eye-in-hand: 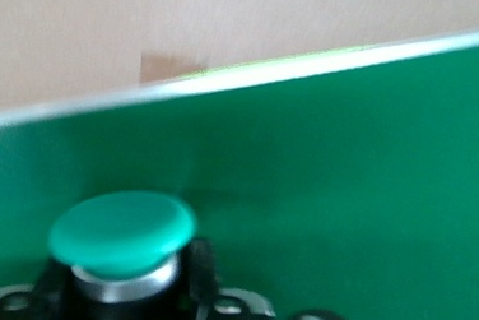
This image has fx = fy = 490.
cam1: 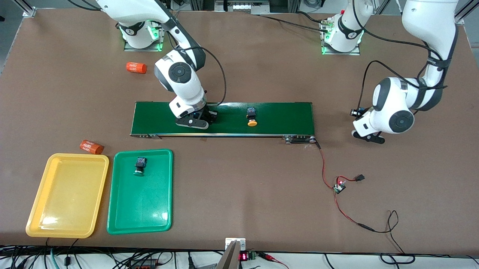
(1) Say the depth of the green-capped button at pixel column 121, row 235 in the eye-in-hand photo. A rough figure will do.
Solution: 5 in or so.
